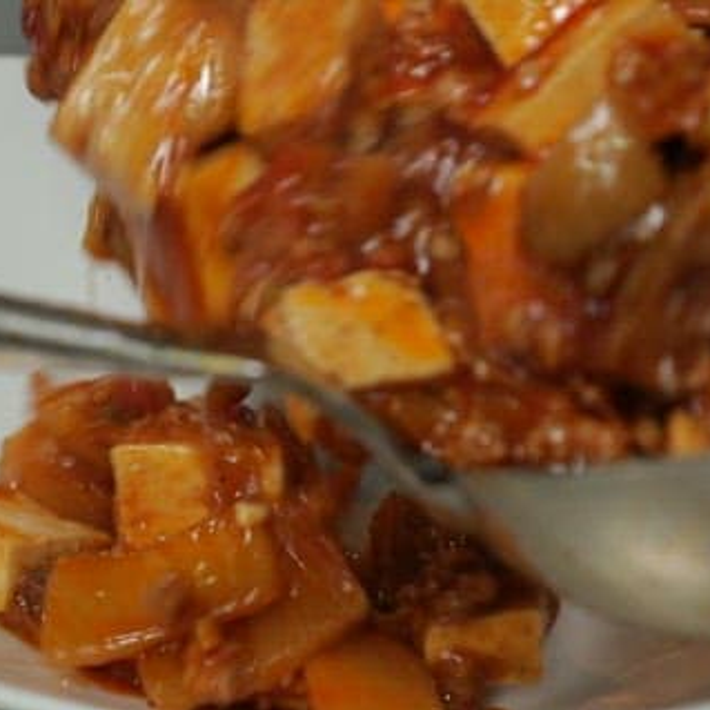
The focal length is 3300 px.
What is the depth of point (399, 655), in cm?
42.7
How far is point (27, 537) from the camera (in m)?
0.441
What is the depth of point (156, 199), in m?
0.427
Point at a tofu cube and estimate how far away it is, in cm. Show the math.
Pixel: (359, 330)
Edge pixels: (263, 319), (448, 343)
Span in pixels = sqrt((448 - 263)^2 + (343 - 319)^2) = 187 px
Physical span: about 2.2 cm
Depth = focal length * physical span / span in pixels = 3300 * 2.2 / 187 = 38.8 cm
